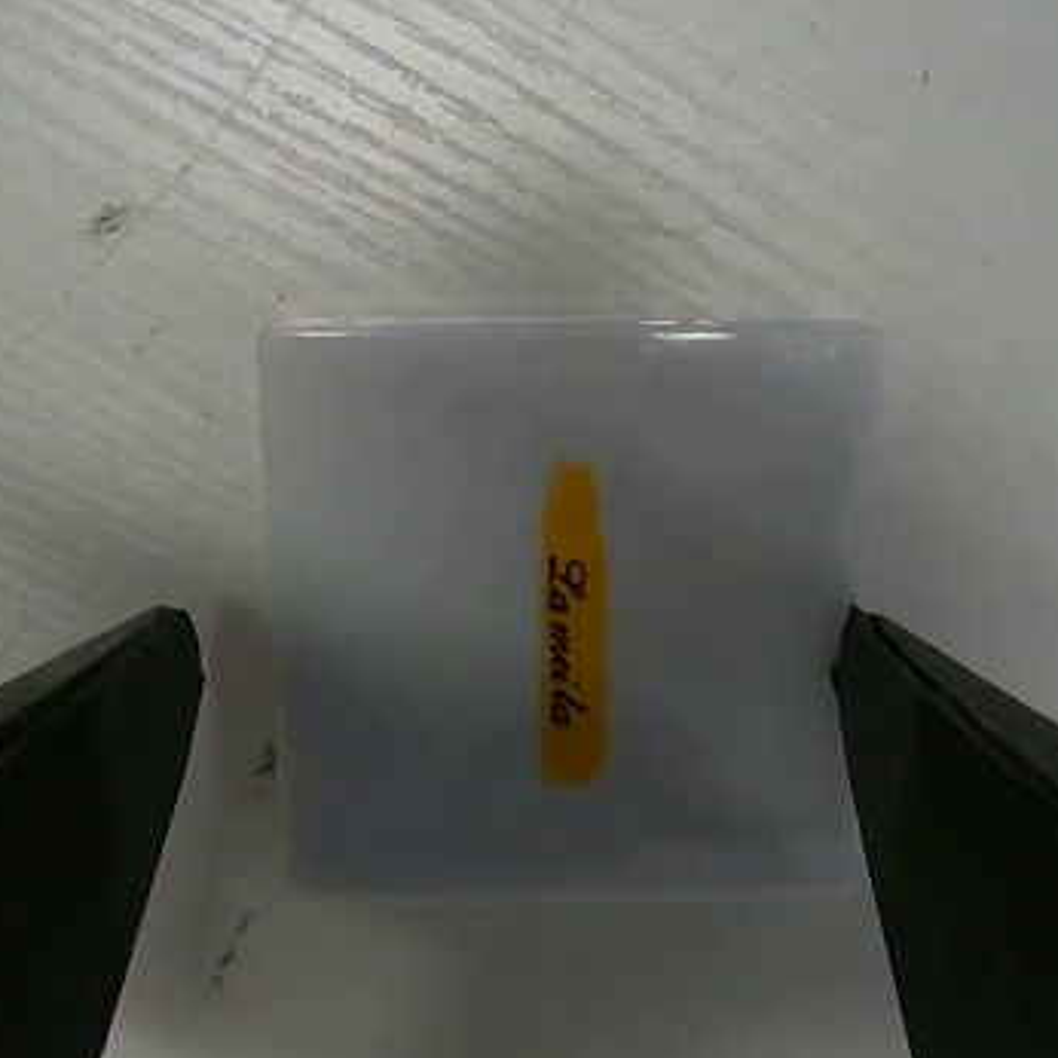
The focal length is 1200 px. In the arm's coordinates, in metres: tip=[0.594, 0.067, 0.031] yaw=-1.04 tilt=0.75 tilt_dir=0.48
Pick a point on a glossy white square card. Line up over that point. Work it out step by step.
Glossy white square card: at (567, 594)
Spot straight below the gripper: (515, 616)
Gap right in the image: about 0.006 m
Gap up in the image: about 0.003 m
Image right, in the arm's axes = (cos(yaw), sin(yaw)) = (cos(-1.04), sin(-1.04)) = (0.506, -0.862)
Image up, in the arm's axes = (-sin(yaw), cos(yaw)) = (0.862, 0.506)
Move = gap right * image right + gap up * image up = 0.006 * (0.506, -0.862) + 0.003 * (0.862, 0.506) = (0.006, -0.004) m
New position = tip + move = (0.594, 0.067) + (0.006, -0.004) = (0.600, 0.063) m
Distance to move = sqrt(0.006^2 + (-0.004)^2) = 0.007 m
Already lined up (within 0.02 m)? 0.007 < 0.02, so yes
